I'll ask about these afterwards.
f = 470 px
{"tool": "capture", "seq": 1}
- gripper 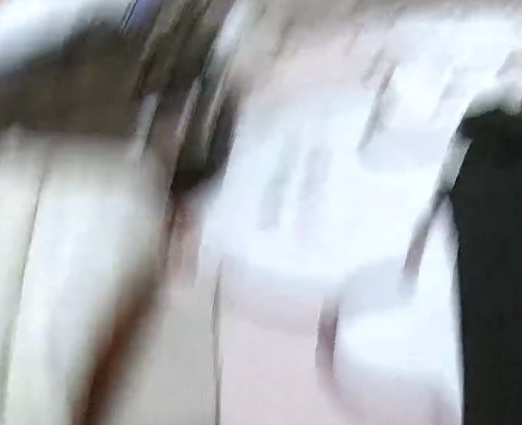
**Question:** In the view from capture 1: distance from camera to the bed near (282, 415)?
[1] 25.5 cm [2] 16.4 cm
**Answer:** 1

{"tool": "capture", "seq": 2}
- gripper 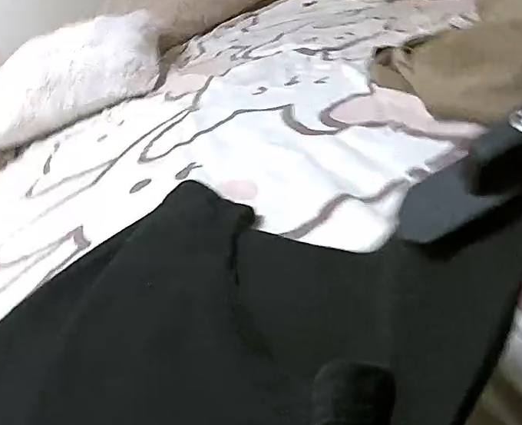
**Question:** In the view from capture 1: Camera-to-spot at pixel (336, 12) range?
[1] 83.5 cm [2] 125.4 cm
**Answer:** 1

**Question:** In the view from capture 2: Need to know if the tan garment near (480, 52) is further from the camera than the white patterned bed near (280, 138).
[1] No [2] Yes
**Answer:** 1

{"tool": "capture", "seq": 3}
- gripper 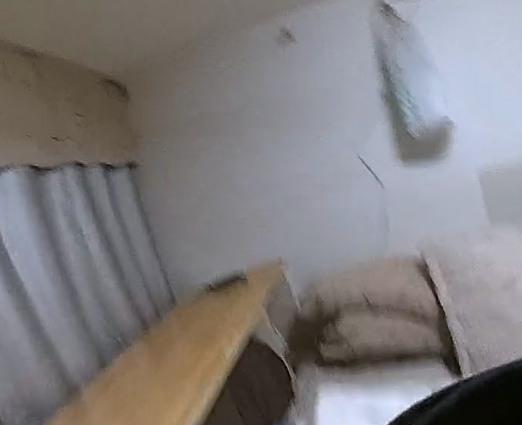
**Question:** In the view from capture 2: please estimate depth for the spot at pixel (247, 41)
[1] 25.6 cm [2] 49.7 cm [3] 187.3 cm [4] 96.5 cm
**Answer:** 4

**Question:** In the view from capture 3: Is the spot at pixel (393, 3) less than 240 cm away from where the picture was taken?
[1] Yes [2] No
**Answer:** 1

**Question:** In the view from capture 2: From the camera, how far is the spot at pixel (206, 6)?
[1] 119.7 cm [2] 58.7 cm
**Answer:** 1

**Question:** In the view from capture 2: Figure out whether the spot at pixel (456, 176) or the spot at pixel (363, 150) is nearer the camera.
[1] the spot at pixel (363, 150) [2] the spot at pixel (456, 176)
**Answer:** 2

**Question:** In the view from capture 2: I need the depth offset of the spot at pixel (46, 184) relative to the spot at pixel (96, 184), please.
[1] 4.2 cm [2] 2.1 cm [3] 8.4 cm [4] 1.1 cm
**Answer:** 3

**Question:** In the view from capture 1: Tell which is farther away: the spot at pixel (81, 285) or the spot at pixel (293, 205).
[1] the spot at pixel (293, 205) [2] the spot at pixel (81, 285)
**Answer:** 1

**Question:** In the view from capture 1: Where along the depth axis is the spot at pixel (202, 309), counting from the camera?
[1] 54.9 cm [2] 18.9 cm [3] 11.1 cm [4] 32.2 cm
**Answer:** 4

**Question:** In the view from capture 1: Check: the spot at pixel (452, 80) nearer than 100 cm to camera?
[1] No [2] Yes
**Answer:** 2

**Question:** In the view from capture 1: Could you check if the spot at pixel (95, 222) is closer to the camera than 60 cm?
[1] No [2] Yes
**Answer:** 2

